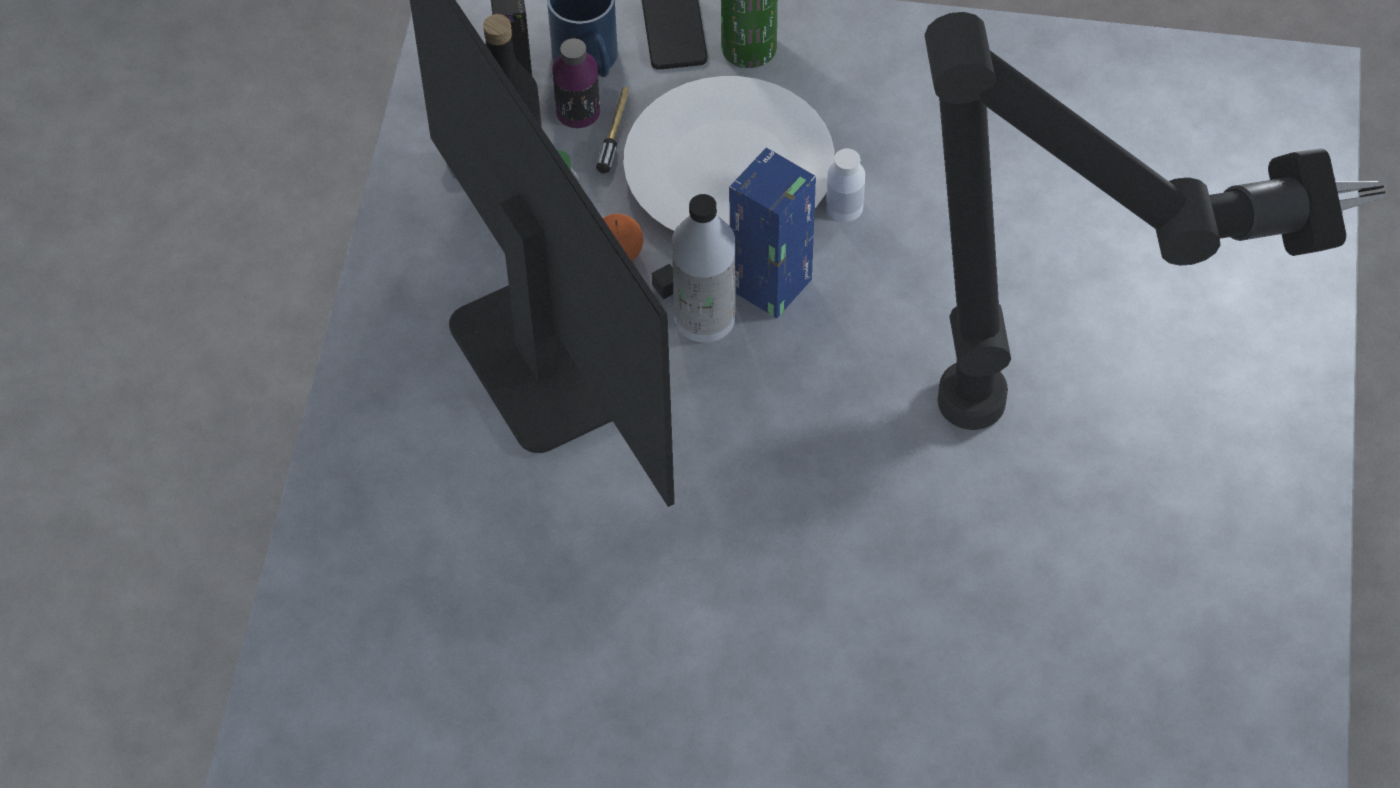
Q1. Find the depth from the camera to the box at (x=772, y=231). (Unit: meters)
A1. roughly 2.99 m

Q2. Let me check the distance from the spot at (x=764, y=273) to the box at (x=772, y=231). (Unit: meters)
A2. roughly 0.09 m

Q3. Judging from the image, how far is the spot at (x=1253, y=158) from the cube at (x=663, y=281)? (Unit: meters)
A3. roughly 0.73 m

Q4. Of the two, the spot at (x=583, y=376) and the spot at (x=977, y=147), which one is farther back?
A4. the spot at (x=583, y=376)

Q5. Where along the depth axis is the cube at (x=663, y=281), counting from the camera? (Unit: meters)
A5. roughly 3.12 m

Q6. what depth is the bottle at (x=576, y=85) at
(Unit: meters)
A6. roughly 3.21 m

